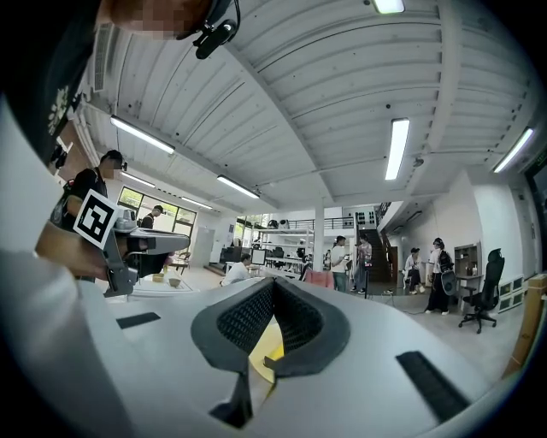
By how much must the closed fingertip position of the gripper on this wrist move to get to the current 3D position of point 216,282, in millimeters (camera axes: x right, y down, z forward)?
(-1878, 2165, 3696)

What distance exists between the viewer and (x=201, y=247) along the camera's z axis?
567.5 cm

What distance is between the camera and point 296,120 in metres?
1.526

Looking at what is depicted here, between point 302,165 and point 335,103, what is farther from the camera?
point 302,165

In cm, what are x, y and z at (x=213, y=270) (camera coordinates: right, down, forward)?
(-273.9, 249.8, 530.2)

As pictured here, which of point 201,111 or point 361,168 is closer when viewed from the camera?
point 201,111

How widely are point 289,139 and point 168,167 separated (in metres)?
3.303

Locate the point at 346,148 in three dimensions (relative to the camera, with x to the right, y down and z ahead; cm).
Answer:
(119.7, -110.6, 183.5)

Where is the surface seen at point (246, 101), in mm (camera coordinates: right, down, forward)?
(-346, -1450, 1315)

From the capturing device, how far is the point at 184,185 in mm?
3906

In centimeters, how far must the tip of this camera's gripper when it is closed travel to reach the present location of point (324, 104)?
189.9

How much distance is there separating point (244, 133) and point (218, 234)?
5.410m

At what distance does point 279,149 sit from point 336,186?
5.741 ft

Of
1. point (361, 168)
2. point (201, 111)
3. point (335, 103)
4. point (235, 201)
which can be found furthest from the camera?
point (235, 201)

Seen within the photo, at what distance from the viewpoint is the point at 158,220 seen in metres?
4.778

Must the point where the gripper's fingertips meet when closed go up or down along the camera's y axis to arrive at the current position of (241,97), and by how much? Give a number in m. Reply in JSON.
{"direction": "up", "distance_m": 1.522}

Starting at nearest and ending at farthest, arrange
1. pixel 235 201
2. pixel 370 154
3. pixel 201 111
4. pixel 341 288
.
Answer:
pixel 201 111
pixel 370 154
pixel 341 288
pixel 235 201

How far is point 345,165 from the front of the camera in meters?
2.148

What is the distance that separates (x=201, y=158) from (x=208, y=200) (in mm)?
2427

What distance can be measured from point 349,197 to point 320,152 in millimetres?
1869

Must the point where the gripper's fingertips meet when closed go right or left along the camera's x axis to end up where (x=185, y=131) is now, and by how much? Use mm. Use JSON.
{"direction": "left", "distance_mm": 1553}

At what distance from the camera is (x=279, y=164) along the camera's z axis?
2577 millimetres

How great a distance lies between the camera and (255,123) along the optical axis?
5.438 feet

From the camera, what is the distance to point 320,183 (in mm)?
2679

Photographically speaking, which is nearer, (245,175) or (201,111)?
(201,111)

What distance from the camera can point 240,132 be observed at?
1832 mm

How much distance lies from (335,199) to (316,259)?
1.767m
